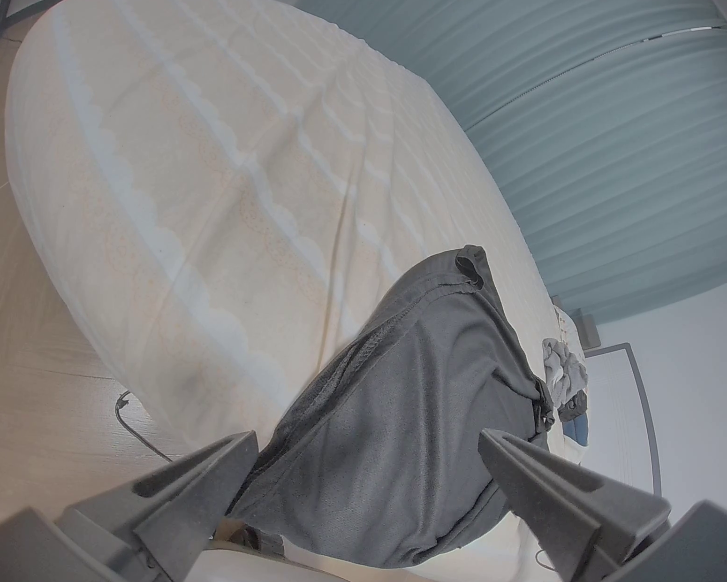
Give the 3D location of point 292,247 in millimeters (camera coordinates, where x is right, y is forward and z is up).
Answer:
(-45, 151, 28)

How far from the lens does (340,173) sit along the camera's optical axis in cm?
20.5

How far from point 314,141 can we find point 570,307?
7.118 ft

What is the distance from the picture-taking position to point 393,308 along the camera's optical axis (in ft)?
0.59

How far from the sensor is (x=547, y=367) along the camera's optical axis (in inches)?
22.85

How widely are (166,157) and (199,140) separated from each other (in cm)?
2.8

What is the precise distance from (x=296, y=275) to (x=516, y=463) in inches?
5.56

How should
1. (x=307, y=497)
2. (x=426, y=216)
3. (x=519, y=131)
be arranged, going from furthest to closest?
(x=519, y=131)
(x=426, y=216)
(x=307, y=497)

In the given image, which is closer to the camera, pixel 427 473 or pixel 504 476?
pixel 504 476

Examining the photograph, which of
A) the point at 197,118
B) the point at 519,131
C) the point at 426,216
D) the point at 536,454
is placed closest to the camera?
the point at 536,454

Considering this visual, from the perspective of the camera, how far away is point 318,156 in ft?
0.63

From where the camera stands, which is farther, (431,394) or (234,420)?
(431,394)

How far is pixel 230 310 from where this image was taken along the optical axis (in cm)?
11.3

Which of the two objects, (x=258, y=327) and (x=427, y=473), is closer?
(x=258, y=327)

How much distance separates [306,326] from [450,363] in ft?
0.49

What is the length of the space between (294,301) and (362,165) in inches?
6.49

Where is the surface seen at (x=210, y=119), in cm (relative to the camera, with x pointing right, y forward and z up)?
(-10.5, 13.4, 12.2)

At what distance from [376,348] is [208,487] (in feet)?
0.39

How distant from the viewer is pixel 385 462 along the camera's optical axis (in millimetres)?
136

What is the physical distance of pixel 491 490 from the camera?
0.21 m

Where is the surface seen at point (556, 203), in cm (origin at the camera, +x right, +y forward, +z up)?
(120.5, 125.1, 57.6)

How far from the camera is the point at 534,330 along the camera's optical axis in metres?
0.61

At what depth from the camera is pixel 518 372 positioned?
0.36m
